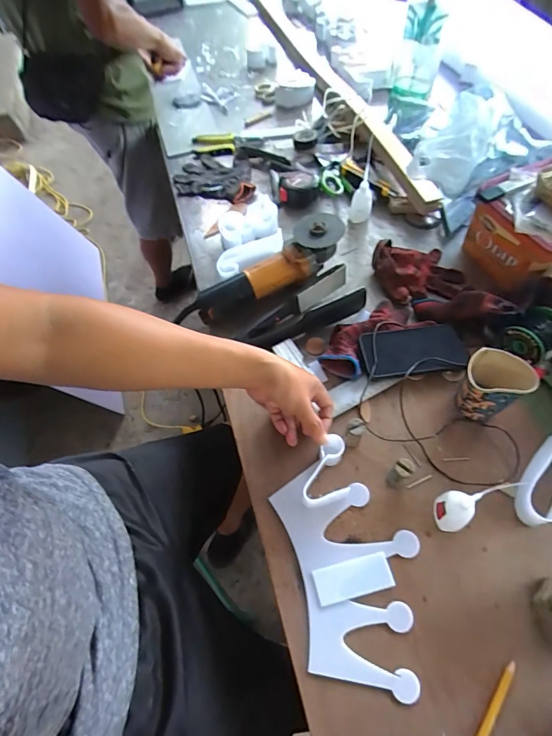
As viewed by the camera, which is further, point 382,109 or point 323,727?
point 382,109

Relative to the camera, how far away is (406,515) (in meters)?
0.518

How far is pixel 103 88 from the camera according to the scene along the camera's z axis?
2.929 ft

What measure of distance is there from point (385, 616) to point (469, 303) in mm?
458

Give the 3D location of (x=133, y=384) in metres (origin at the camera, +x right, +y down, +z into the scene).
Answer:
(-0.154, 0.018, 0.435)

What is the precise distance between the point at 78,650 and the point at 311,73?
1.216 meters

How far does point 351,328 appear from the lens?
0.642 meters

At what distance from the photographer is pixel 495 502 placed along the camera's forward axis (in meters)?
0.526

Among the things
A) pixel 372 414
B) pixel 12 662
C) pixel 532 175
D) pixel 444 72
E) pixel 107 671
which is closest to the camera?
pixel 12 662

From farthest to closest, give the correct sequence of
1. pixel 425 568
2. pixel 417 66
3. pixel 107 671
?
pixel 417 66 → pixel 425 568 → pixel 107 671

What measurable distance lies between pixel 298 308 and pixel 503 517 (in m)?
0.430

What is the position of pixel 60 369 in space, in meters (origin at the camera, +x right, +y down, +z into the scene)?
(-0.207, 0.002, 0.388)

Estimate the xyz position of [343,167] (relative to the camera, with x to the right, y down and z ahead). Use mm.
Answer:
(146, -433, 876)

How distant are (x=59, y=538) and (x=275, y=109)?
40.48 inches

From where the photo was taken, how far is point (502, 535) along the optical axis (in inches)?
19.90

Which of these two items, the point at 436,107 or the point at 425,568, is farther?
the point at 436,107

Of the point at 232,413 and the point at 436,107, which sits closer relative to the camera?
the point at 232,413

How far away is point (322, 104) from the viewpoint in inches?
39.93

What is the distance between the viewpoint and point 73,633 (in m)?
0.342

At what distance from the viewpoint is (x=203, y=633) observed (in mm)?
495

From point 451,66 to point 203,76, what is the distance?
2.195 feet

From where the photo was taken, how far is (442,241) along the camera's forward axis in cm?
79.9

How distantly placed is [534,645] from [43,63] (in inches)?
49.62
